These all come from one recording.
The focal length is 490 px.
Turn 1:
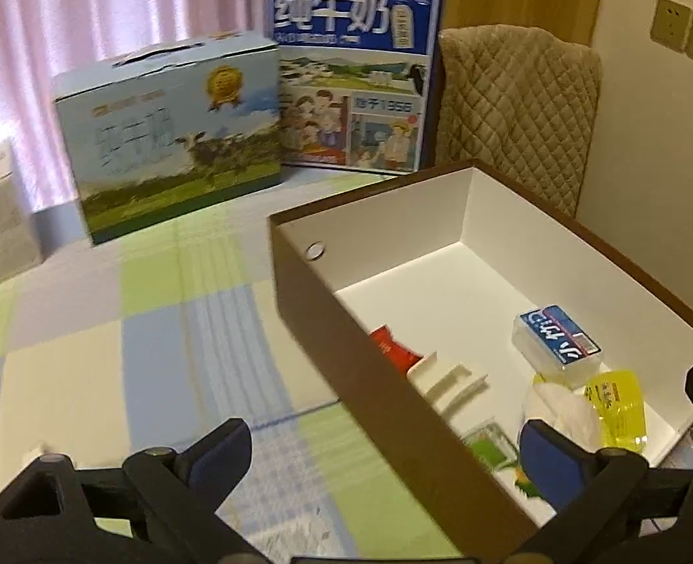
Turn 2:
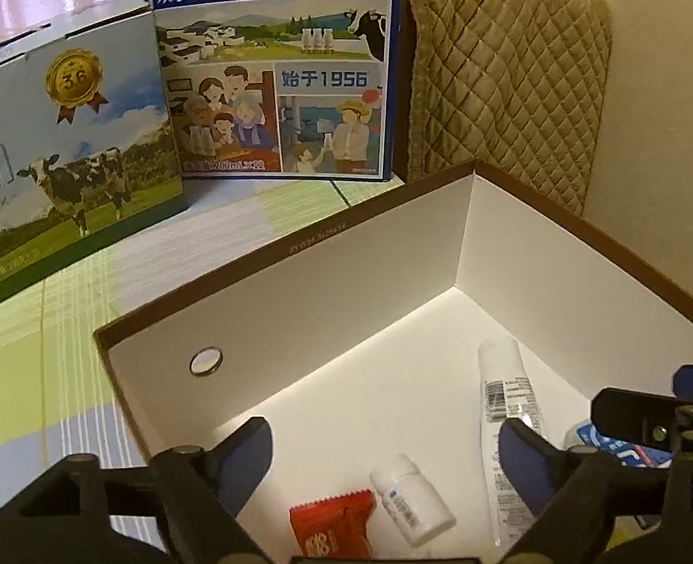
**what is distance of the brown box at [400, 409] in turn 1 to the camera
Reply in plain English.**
11.9 inches from the camera.

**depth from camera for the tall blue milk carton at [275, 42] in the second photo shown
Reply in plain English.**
Depth: 15.1 inches.

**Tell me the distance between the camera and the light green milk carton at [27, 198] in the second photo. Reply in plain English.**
Somewhere near 13.3 inches.

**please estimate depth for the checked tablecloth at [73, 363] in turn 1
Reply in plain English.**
Roughly 16.9 inches from the viewpoint.

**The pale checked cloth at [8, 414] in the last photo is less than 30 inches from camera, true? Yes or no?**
Yes.

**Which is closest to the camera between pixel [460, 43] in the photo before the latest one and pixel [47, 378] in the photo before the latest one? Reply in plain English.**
Pixel [47, 378] in the photo before the latest one, it seems.

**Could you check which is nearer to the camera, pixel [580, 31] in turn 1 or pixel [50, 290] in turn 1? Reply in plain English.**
It's pixel [50, 290] in turn 1.

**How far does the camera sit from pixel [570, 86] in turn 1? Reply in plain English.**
It's about 32.2 inches away.

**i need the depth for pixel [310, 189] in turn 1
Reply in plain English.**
Close to 26.0 inches.

